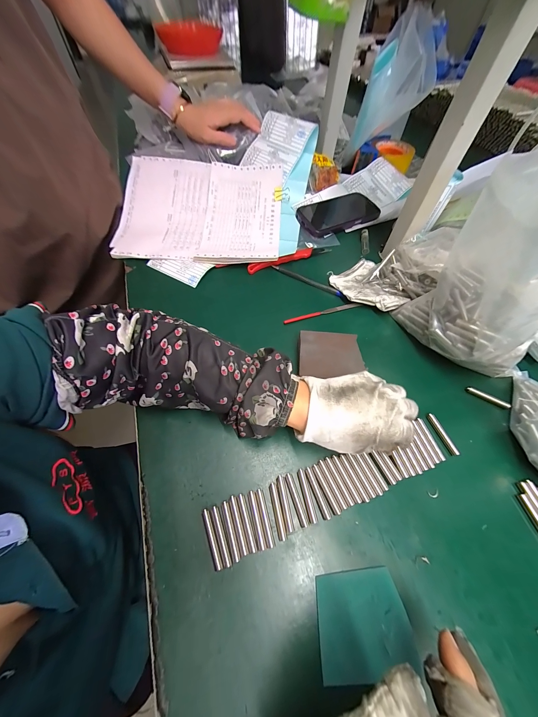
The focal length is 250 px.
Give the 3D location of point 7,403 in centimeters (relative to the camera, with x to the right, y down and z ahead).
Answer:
(-17.7, 3.1, 17.0)

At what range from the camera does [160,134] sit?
0.577m

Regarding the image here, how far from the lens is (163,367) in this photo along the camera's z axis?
9.25 inches

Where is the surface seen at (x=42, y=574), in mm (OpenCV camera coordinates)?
(-153, 146, 170)

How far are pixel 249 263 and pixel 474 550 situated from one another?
0.450 meters

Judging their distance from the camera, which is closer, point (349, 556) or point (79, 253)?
point (349, 556)

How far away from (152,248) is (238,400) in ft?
1.163

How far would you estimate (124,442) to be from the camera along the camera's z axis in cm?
49.9

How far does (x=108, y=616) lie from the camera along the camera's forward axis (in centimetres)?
24.3

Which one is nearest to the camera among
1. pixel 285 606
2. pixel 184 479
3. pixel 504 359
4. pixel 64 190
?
pixel 285 606

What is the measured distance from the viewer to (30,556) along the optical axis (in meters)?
0.165

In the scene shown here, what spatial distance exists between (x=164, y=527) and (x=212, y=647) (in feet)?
0.310

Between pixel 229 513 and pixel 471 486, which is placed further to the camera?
pixel 471 486

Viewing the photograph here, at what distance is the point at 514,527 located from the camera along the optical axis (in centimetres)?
25.0

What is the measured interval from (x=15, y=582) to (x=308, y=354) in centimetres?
29.8

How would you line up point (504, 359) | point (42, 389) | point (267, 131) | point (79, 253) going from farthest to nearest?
1. point (267, 131)
2. point (79, 253)
3. point (504, 359)
4. point (42, 389)

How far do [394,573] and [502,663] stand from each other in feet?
0.303

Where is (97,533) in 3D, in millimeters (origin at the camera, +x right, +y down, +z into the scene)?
(-168, 171, 246)

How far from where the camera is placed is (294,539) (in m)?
0.235

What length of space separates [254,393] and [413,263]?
33.1 centimetres

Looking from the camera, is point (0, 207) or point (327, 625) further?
point (0, 207)

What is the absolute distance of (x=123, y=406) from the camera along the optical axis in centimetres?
50.9

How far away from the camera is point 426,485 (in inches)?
10.35
